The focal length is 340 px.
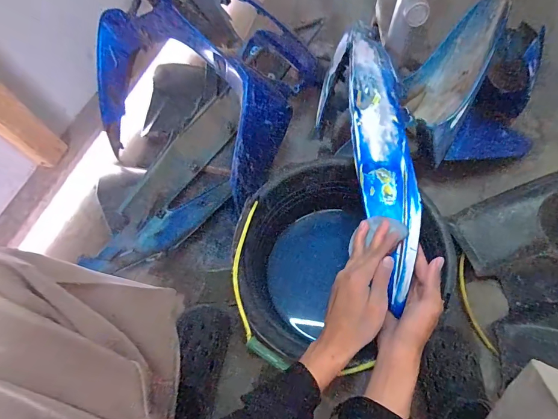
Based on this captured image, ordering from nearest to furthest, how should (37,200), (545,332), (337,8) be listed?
(545,332) < (37,200) < (337,8)

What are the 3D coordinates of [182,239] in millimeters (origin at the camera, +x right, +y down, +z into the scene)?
(-210, 69, 796)

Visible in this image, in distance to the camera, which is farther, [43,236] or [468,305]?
[43,236]

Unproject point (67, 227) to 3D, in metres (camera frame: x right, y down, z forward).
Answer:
(-0.487, 0.045, 0.871)

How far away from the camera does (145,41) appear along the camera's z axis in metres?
0.84

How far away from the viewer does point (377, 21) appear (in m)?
0.98

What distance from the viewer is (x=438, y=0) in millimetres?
1223

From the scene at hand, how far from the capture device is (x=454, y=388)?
1.857 feet

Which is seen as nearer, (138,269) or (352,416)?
(352,416)

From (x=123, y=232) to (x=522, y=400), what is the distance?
2.539ft

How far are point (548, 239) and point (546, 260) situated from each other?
0.05m

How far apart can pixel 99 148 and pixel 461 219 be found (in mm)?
854

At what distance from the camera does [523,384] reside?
405mm

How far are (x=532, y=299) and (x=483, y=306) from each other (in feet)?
0.33

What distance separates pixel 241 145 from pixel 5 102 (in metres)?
0.43

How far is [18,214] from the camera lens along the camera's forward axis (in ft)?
2.50

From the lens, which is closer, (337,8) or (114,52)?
(114,52)

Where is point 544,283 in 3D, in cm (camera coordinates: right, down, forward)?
(55.7, 15.6, 63.6)

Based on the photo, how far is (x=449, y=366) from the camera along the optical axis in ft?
1.92

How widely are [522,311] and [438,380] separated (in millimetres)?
239

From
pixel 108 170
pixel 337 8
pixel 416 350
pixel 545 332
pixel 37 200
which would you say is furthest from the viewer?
pixel 337 8

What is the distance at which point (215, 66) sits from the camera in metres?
0.70

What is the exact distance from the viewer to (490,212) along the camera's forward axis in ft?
2.22
